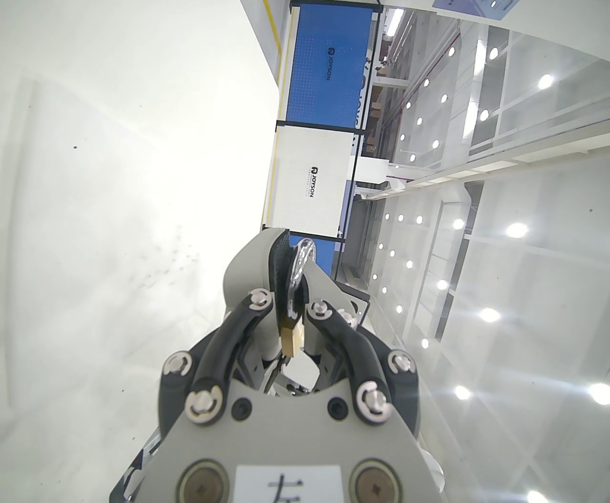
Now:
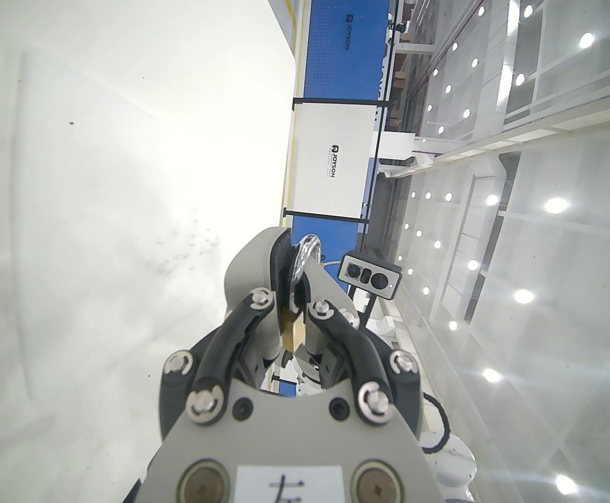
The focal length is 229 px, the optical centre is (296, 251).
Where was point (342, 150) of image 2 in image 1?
[321, 172]
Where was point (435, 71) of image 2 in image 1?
[408, 104]
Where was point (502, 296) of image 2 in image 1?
[470, 314]
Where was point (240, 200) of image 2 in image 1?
[222, 218]
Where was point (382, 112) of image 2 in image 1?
[359, 138]
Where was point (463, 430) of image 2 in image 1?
[437, 450]
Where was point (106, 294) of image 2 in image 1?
[90, 306]
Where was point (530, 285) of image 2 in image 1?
[495, 304]
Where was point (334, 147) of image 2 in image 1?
[314, 169]
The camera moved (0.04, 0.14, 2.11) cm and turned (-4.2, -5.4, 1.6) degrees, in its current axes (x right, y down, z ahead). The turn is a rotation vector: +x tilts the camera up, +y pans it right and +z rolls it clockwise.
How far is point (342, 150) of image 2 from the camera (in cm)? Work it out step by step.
Same point in image 1: (321, 172)
Lens distortion: small
With the camera's turn undone = (321, 172) rotated by (4.2, 5.4, -1.6) degrees = (342, 150)
Shift in x = 342 - 342 = 0 px, too small to triangulate
Estimated depth ~ 275.7 cm
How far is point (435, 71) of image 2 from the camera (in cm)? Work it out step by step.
Same point in image 1: (408, 104)
Lens distortion: too large to triangulate
Estimated depth ~ 502.4 cm
